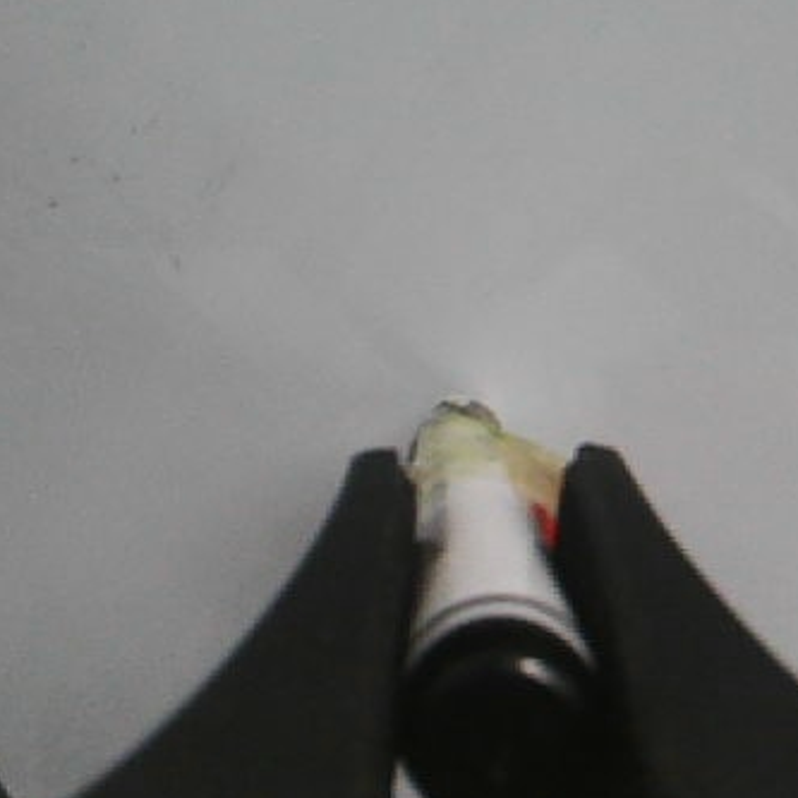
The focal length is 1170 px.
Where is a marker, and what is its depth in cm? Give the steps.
Position in the image: (497, 667)
Edge pixels: (415, 613), (571, 613)
Apparent span = 571 - 415 = 156 px
Real span ~ 1.1 cm
Depth = focal length * real span / apparent span = 1170 * 1.1 / 156 = 8.2 cm
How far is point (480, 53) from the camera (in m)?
0.199
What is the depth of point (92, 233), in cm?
24.3
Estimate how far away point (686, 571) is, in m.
0.090
